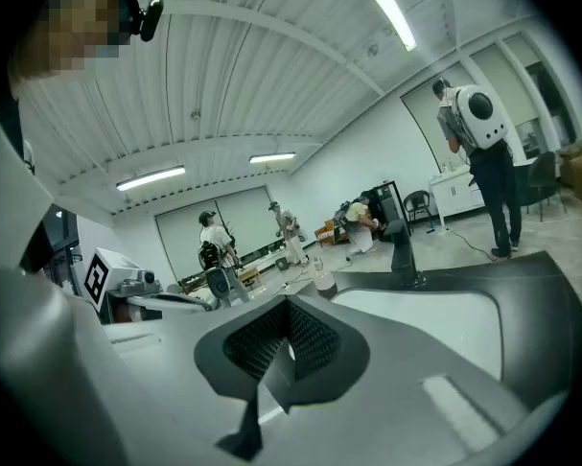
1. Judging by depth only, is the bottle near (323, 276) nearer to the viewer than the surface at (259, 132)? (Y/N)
Y
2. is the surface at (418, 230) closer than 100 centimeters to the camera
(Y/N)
N
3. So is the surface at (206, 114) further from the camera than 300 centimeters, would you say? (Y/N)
N
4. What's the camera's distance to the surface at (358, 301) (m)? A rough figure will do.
Approximately 0.38 meters
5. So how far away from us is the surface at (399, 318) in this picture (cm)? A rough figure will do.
Approximately 26 centimeters
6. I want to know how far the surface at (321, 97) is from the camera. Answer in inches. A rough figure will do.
Approximately 74 inches
